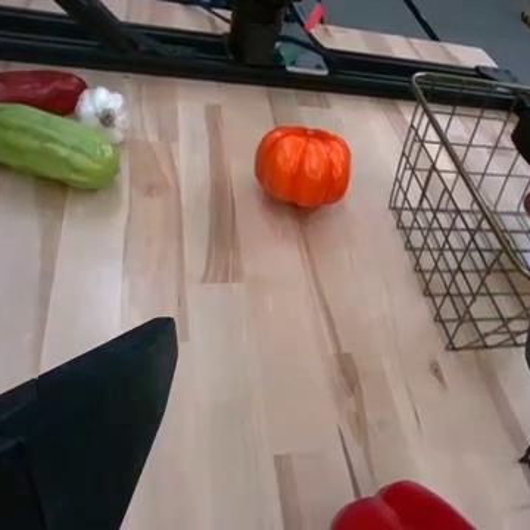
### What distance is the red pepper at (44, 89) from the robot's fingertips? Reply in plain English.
Straight-line range from the fingertips to the red pepper at (44, 89): 0.42 metres.

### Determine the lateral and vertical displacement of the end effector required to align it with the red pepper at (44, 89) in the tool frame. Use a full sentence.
The in-plane displacement from the gripper axis to the red pepper at (44, 89) amounts to 0.25 metres to the left and 0.05 metres up.

